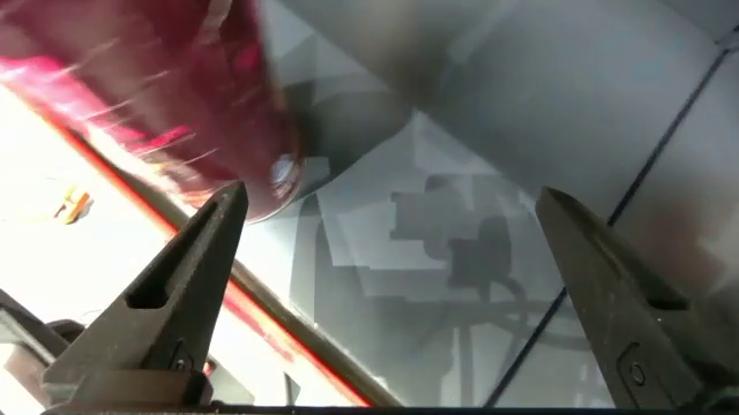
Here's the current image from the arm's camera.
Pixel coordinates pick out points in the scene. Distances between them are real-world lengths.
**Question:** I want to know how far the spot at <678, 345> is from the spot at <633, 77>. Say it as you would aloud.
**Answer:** twenty-two centimetres

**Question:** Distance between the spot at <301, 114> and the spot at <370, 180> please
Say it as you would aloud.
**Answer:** five centimetres

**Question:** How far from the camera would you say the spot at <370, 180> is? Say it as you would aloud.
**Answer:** twenty-one centimetres

